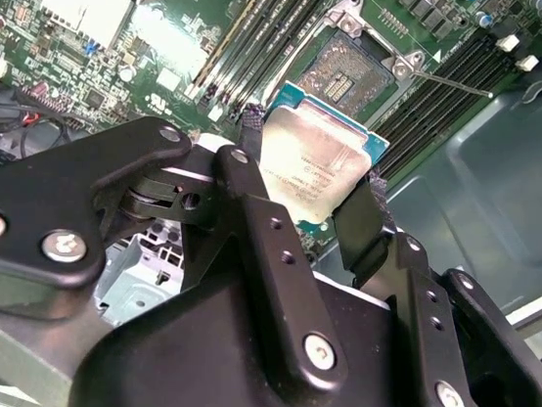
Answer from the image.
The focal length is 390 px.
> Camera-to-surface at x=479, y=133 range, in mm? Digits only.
265
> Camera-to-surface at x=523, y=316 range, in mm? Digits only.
169
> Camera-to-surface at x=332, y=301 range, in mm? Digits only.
85
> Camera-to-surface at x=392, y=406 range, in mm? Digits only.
69
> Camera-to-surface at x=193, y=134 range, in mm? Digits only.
290
